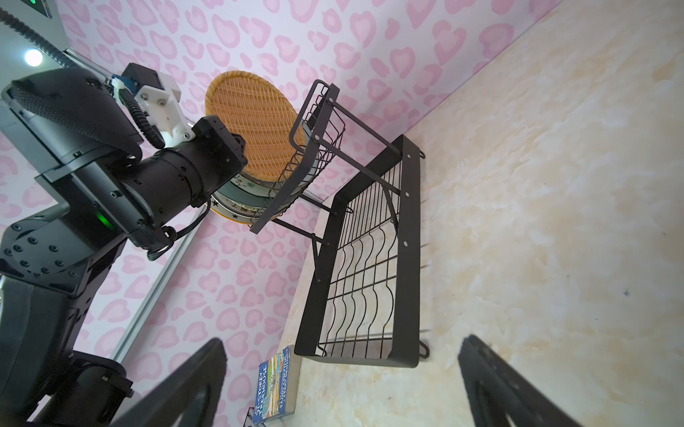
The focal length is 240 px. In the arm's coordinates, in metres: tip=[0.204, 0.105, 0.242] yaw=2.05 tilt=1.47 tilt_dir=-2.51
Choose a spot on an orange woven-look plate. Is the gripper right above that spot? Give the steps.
Orange woven-look plate: at (250, 105)
Spot straight below the gripper: below the image
Offset right in the image: about -0.093 m
Offset up in the image: about 0.391 m
Image right, in the arm's axes = (cos(yaw), sin(yaw)) = (cos(2.05), sin(2.05)) = (-0.461, 0.887)
Image up, in the arm's axes = (-sin(yaw), cos(yaw)) = (-0.887, -0.461)
Move = offset right * image right + offset up * image up = -0.093 * (-0.461, 0.887) + 0.391 * (-0.887, -0.461) = (-0.304, -0.263) m
New position = tip + move = (0.204, 0.105) + (-0.304, -0.263) = (-0.100, -0.158) m
Distance to move = sqrt((-0.304)^2 + (-0.263)^2) = 0.402 m
Lined up (within 0.02 m)? 0.402 >= 0.02, so no
